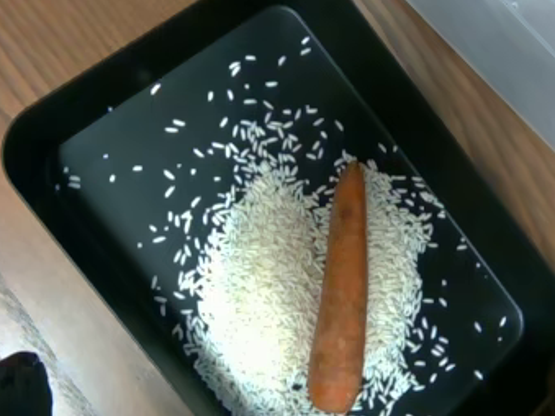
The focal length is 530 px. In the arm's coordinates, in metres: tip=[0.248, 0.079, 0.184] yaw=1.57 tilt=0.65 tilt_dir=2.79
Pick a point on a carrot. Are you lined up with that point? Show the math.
Carrot: pixel (338, 348)
Spot straight below the gripper: (202, 305)
Offset right in the picture: about 0.065 m
Offset up in the picture: about -0.020 m
Picture right, in the arm's axes = (cos(yaw), sin(yaw)) = (cos(1.57), sin(1.57)) = (0.001, 1.000)
Picture up, in the arm's axes = (-sin(yaw), cos(yaw)) = (-1.000, 0.001)
Move = offset right * picture right + offset up * picture up = 0.065 * (0.001, 1.000) + (-0.020) * (-1.000, 0.001) = (0.020, 0.065) m
New position = tip + move = (0.248, 0.079) + (0.020, 0.065) = (0.268, 0.144) m
Distance to move = sqrt(0.020^2 + 0.065^2) = 0.068 m
Lined up (within 0.02 m)? 0.068 >= 0.02, so no
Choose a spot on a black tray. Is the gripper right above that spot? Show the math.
Black tray: pixel (284, 4)
Spot straight below the gripper: (202, 305)
Offset right in the picture: about 0.039 m
Offset up in the picture: about 0.169 m
Picture right, in the arm's axes = (cos(yaw), sin(yaw)) = (cos(1.57), sin(1.57)) = (0.001, 1.000)
Picture up, in the arm's axes = (-sin(yaw), cos(yaw)) = (-1.000, 0.001)
Move = offset right * picture right + offset up * picture up = 0.039 * (0.001, 1.000) + 0.169 * (-1.000, 0.001) = (-0.169, 0.039) m
New position = tip + move = (0.248, 0.079) + (-0.169, 0.039) = (0.079, 0.118) m
Distance to move = sqrt((-0.169)^2 + 0.039^2) = 0.173 m
Lined up (within 0.02 m)? 0.173 >= 0.02, so no
